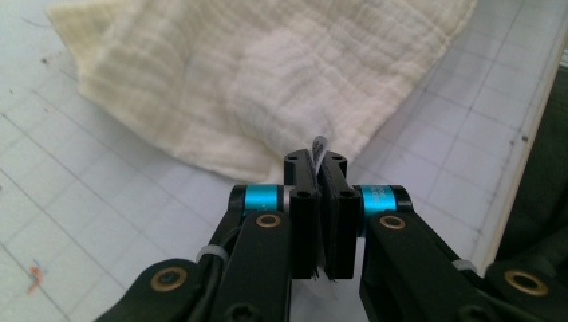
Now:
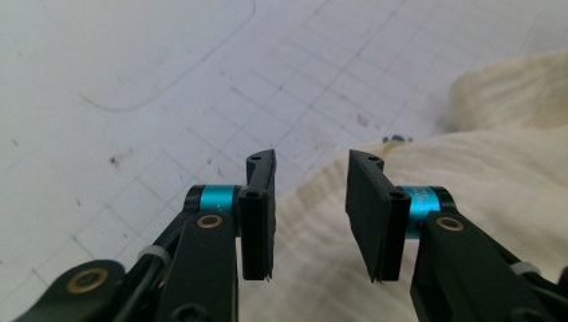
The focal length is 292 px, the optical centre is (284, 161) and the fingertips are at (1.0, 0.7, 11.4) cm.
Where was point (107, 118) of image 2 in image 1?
[43, 32]
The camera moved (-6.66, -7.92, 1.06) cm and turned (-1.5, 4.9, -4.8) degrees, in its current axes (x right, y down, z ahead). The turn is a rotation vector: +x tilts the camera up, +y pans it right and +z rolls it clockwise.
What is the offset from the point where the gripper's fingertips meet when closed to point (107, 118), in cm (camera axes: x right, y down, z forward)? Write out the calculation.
In image 1: (43, 32)
Lens distortion: small
Without the rotation = (43, 32) rotated by (1.5, -4.9, 4.8) degrees = (7, -11)
Disparity in y = -11 - 118 = -129 px
Pixels from centre = -11 - 161 = -172 px
Depth = (focal length * move down - pixels from centre * move ahead) / disparity = (292 * (-7.92) - (-172) * 1.06) / (-129) = (-2312.64 - (-182.32)) / (-129) = -2130.32 / (-129) = 16.5 cm
Right of the camera = (x - centre x) * depth / focal length = (107 - 284) * 16.5 / 292 = -10.0 cm
Down from the camera = (y - centre y) * depth / focal length = (118 - 161) * 16.5 / 292 = -2.4 cm
Offset = (right, down, depth) - fingertips = (-10.0, -2.4, 16.5) - (1.0, 0.7, 11.4) = (-11.0, -3.1, 5.1) cm
Between the fingers? no
